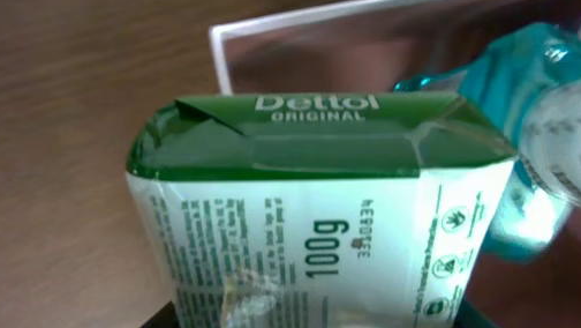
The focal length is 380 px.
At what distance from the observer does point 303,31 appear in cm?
16.2

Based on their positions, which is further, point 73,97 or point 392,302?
point 73,97

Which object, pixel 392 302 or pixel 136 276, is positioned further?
pixel 136 276

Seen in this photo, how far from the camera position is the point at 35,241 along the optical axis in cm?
23.2

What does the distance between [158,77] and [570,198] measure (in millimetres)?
215

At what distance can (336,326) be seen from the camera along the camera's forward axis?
6.8cm

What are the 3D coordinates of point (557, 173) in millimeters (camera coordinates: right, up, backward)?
(70, -3, -92)

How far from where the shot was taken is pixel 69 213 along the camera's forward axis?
0.762ft

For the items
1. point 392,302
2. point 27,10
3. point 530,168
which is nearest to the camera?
point 392,302

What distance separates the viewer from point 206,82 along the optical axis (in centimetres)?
23.3

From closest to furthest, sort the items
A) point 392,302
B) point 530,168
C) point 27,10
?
point 392,302 < point 530,168 < point 27,10

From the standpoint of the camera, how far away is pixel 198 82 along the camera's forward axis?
0.763ft

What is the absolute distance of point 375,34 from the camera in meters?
0.203

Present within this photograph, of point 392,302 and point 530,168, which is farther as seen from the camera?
point 530,168

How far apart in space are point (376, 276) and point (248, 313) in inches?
0.93

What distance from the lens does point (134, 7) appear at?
228mm

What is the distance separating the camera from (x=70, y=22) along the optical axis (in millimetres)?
226

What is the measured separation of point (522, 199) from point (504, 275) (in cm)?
17.6

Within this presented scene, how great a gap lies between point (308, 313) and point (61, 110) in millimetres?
220

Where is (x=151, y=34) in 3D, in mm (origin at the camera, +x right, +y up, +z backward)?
(-82, 78, -229)

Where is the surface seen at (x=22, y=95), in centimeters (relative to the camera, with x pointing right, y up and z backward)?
(-15.4, 4.0, -22.7)

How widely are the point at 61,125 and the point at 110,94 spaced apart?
0.033m

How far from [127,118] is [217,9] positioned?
8.5 centimetres
